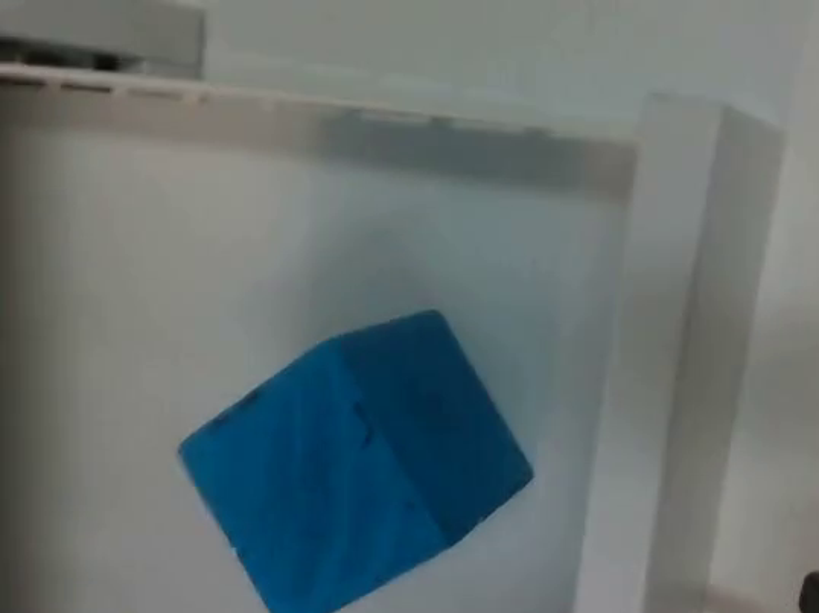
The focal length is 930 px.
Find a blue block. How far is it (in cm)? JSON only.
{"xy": [355, 464], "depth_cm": 19.2}
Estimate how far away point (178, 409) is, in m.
0.282
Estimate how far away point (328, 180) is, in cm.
25.9
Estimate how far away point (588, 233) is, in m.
0.221
